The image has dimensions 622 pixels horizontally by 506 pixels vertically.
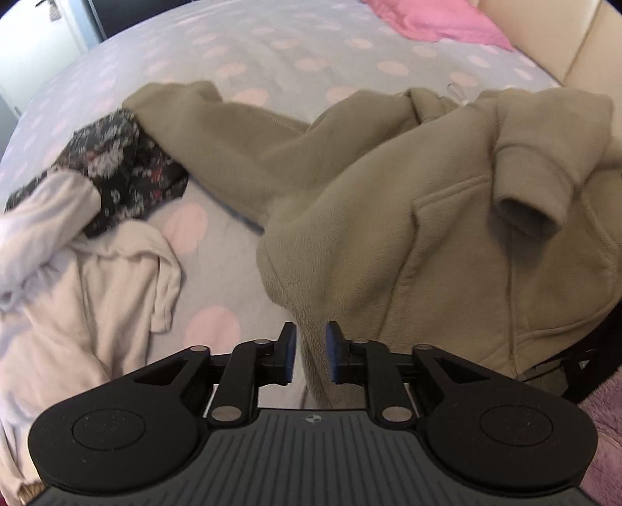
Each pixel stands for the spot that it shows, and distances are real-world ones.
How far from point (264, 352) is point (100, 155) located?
376mm

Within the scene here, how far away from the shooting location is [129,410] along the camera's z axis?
54mm

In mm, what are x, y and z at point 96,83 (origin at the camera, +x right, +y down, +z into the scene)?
(-667, -547, 581)

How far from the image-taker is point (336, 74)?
50.5 centimetres

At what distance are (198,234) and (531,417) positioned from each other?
370mm

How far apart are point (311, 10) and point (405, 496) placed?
110.0cm

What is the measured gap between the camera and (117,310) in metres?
0.275

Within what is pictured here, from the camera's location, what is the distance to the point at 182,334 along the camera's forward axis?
30.3cm

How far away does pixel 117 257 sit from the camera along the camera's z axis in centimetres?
30.3

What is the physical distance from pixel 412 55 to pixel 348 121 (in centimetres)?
45.5

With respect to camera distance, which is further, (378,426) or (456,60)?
(456,60)

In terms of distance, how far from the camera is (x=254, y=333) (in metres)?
0.304

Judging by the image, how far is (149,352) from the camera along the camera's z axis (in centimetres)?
29.3

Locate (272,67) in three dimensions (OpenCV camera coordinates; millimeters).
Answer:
(-87, -416, 522)

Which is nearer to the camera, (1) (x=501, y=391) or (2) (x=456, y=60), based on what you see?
(1) (x=501, y=391)

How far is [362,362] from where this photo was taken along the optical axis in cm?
9.5

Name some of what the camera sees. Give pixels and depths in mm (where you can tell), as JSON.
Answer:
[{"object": "white garment", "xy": [78, 273], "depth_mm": 257}, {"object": "beige fleece hooded jacket", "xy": [428, 218]}, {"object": "black floral garment", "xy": [121, 164], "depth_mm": 303}, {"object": "dotted bed sheet", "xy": [272, 51], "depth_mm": 559}]

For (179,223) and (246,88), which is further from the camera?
(246,88)
